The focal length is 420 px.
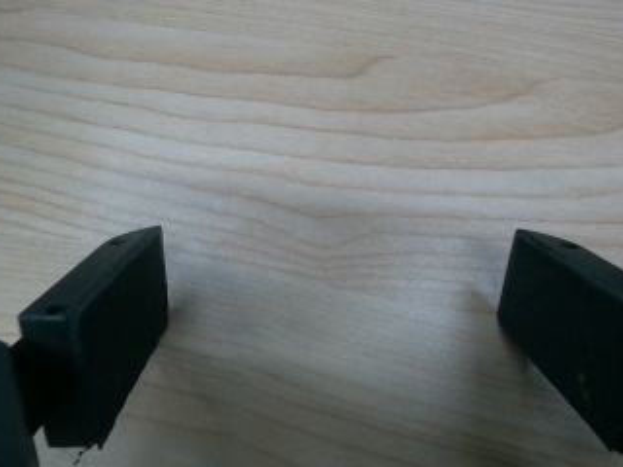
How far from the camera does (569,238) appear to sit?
115 millimetres

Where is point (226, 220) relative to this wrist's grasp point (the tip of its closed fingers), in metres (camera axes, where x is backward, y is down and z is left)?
(-0.001, -0.010, 0.026)

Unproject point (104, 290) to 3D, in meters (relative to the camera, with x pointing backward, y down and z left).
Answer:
(-0.064, 0.009, 0.032)

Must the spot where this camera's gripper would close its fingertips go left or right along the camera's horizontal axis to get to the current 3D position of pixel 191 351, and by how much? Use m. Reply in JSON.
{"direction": "left", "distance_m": 0.031}

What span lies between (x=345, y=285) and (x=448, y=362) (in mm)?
30

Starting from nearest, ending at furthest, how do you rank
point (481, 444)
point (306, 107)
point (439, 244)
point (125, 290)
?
point (125, 290)
point (481, 444)
point (439, 244)
point (306, 107)

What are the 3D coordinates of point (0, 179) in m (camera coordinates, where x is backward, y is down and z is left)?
(-0.117, -0.015, 0.089)

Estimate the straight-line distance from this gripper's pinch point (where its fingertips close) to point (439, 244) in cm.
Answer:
3.0

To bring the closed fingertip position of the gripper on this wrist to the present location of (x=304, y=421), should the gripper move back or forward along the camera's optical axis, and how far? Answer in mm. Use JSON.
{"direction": "back", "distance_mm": 21}

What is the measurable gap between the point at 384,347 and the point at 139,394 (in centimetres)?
5.7

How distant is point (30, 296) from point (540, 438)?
12.2cm

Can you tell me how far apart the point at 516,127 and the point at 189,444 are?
0.411ft

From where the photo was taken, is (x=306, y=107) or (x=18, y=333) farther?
(x=306, y=107)

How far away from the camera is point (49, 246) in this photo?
0.354 ft

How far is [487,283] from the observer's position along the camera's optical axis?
0.11 meters

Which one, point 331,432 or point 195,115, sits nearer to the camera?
point 331,432

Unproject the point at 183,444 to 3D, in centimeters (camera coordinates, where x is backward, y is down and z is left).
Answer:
(-8.8, 4.5, 2.7)

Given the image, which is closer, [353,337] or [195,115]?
[353,337]

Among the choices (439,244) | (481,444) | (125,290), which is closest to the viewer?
(125,290)

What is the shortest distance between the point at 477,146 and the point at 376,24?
61mm

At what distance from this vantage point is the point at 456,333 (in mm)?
102

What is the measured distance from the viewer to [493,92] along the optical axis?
0.14 m

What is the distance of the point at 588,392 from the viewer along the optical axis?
0.07 metres

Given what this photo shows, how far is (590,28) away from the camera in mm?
155

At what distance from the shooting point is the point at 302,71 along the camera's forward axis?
141 mm

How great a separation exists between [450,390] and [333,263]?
0.04 metres

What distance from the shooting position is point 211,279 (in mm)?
106
